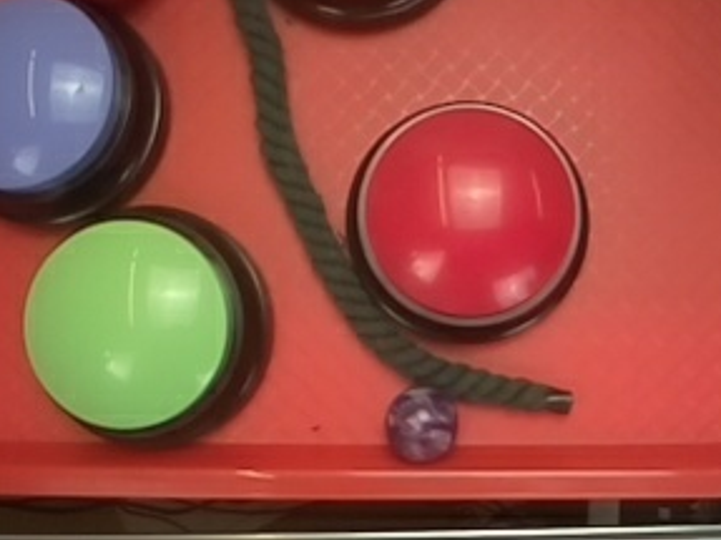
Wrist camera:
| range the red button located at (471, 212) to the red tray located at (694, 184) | 8.9 centimetres |
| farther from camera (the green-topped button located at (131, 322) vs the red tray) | the red tray |
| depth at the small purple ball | 28.4 centimetres |
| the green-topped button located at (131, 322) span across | 7.9 centimetres |
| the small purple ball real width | 2.3 centimetres |
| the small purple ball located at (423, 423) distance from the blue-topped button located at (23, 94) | 17.3 centimetres |
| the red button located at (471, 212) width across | 7.9 centimetres |
